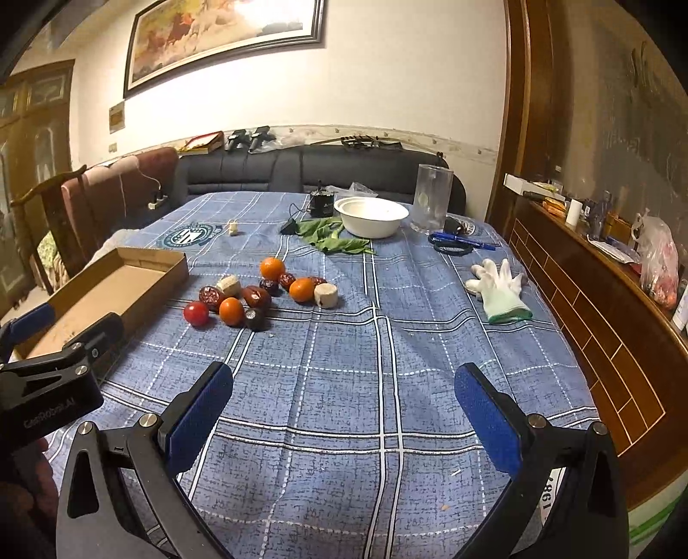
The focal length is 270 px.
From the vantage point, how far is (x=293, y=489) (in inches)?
5.62

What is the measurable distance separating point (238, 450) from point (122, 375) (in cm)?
16.0

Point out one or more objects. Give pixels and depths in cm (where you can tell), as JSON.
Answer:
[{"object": "white glove", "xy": [499, 288], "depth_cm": 32.9}, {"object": "red tomato", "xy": [196, 313], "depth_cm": 26.6}, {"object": "empty cardboard tray", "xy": [108, 288]}, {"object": "clear jar", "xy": [432, 198]}]

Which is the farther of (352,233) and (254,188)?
(254,188)

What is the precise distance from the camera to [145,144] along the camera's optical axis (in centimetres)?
153.5

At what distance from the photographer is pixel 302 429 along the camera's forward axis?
7.40 inches

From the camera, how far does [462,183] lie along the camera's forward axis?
1.276 meters

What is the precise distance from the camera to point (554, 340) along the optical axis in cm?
26.5

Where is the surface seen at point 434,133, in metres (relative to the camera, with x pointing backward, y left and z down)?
(-1.289, -0.541, -0.896)

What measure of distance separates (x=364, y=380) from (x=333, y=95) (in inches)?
63.20

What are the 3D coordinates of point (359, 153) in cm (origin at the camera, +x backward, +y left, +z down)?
(-129.0, -9.6, -71.2)

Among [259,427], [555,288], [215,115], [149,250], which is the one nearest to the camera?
[259,427]

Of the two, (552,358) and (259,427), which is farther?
(552,358)

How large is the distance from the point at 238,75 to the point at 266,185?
2.914 ft

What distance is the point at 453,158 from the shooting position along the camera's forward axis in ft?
4.389

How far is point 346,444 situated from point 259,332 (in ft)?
0.510

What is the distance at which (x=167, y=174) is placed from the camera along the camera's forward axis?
143.1 cm

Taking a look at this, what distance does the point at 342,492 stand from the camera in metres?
0.143
